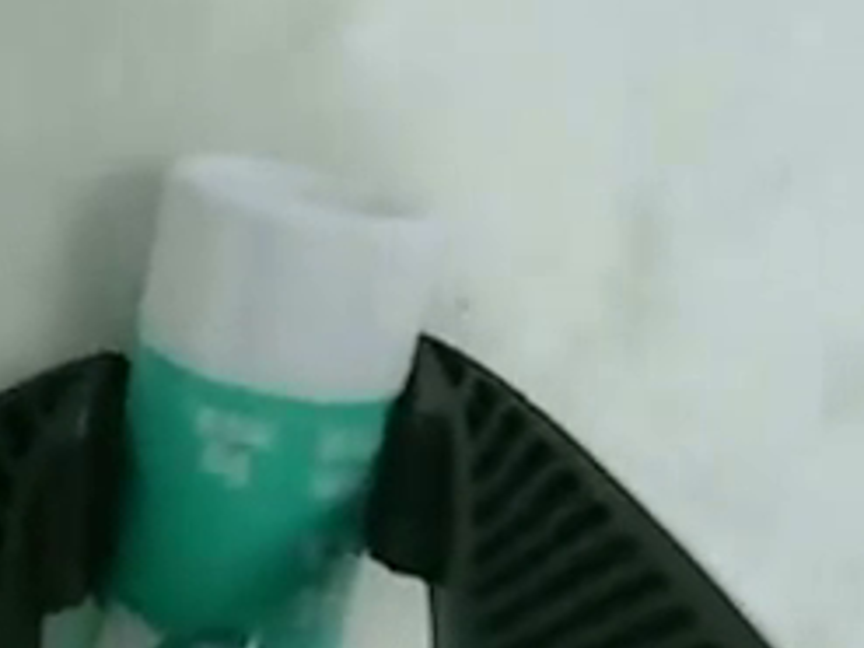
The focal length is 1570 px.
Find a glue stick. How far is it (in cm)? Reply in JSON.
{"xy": [281, 306], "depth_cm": 11.9}
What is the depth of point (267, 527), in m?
0.125
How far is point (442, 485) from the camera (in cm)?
11.8
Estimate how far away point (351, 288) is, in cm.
12.0
